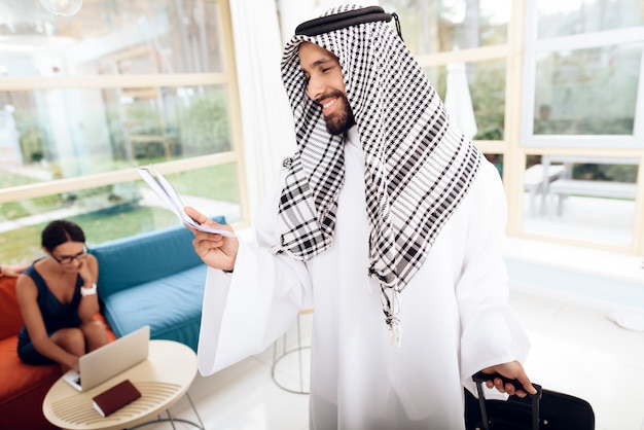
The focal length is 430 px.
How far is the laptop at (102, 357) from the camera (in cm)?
194.2
